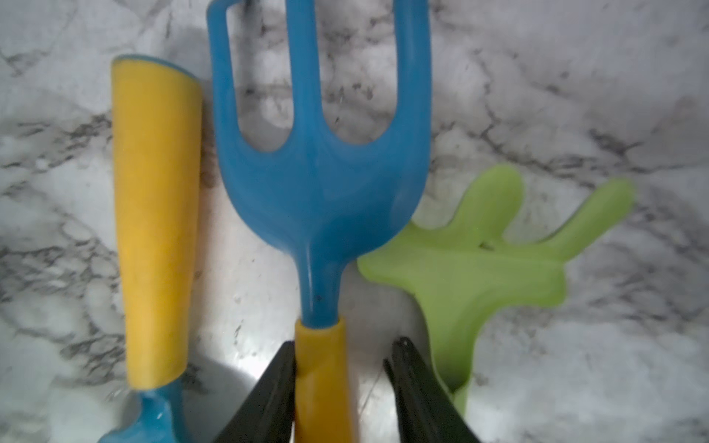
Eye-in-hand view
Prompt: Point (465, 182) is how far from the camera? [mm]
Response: about 90 millimetres

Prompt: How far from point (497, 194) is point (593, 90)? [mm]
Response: about 47 millimetres

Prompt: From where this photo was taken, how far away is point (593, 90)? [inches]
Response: about 3.3 inches

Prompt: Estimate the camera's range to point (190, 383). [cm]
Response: about 10.6 centimetres

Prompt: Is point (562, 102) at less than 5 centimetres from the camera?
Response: nope

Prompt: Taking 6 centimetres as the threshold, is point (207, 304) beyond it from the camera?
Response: yep

